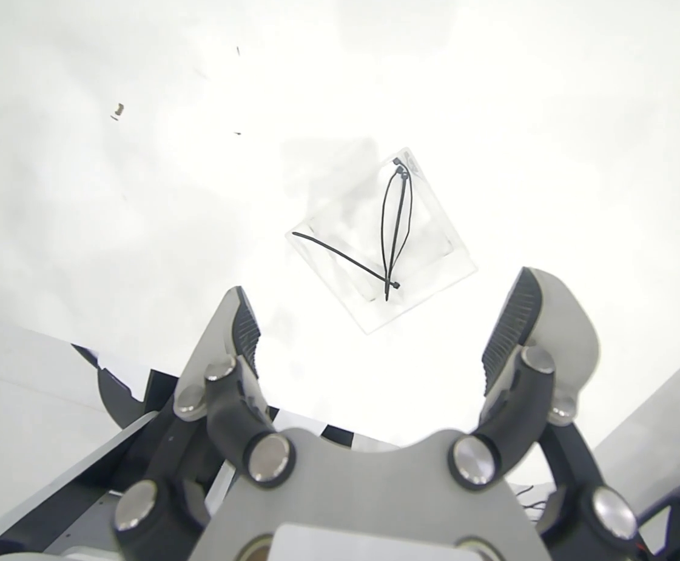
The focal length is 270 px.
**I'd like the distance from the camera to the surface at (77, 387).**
124.5 cm

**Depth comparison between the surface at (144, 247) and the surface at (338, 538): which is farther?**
the surface at (144, 247)

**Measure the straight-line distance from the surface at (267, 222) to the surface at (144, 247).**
10.2 cm

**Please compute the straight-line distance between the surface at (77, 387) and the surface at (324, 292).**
148.0 cm

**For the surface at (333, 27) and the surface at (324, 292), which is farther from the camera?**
the surface at (324, 292)

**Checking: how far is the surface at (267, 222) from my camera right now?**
21.6 cm

